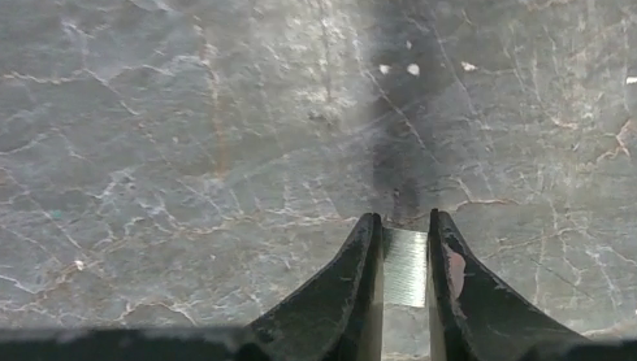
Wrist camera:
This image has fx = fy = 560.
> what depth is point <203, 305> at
roughly 18.9 cm
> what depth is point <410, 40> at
roughly 13.4 cm
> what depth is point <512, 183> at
roughly 14.8 cm
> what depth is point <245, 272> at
roughly 17.9 cm
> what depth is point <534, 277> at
roughly 16.1 cm
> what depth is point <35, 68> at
roughly 15.8 cm
